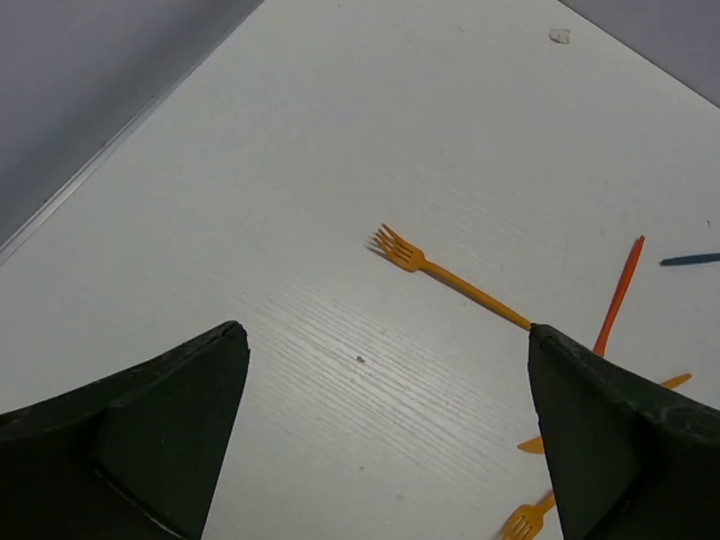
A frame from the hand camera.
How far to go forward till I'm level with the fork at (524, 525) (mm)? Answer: Roughly 16 mm ahead of the tips.
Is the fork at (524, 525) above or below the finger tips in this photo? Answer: In the photo, the fork at (524, 525) is below the finger tips.
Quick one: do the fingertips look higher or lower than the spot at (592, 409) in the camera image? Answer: The fingertips are higher in the camera image.
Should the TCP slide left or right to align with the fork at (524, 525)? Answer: Right, I think.
